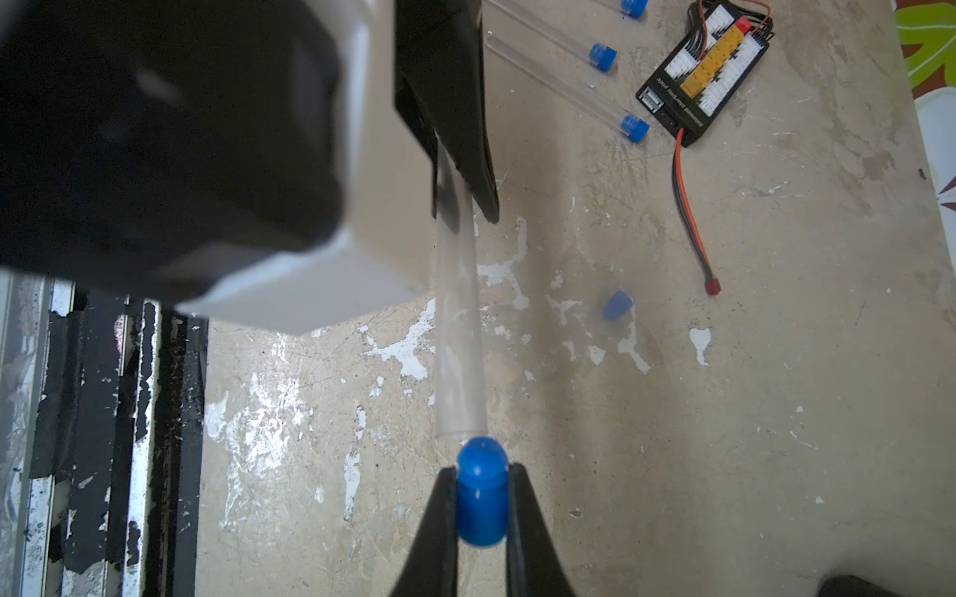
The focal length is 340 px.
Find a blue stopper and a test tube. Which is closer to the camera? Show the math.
Blue stopper: pixel (483, 458), depth: about 8.7 cm
Test tube: pixel (569, 88), depth: about 29.8 cm
Compare the depths: 8.7 < 29.8
Closer: blue stopper
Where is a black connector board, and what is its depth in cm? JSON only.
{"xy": [678, 113], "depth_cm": 29.5}
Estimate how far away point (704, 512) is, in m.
0.267
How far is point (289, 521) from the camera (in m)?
0.217
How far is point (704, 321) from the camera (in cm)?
29.1
